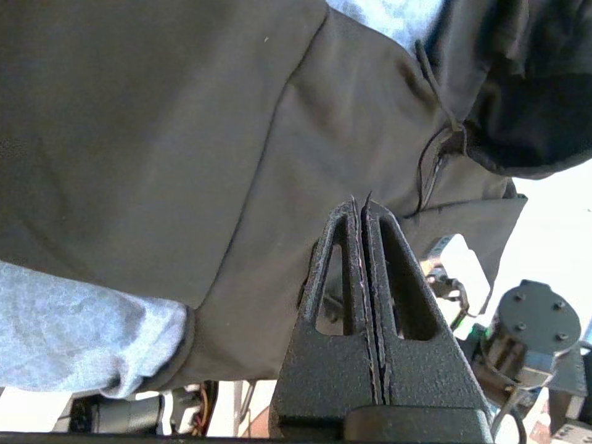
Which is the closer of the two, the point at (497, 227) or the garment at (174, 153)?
the garment at (174, 153)
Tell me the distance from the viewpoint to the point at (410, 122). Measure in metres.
~0.364 metres
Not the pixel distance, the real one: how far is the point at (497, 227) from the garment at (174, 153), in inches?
~20.9 inches
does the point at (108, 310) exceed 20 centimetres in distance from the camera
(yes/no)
yes
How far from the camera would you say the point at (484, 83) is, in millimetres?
~421 millimetres
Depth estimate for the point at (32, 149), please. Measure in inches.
~8.3 inches
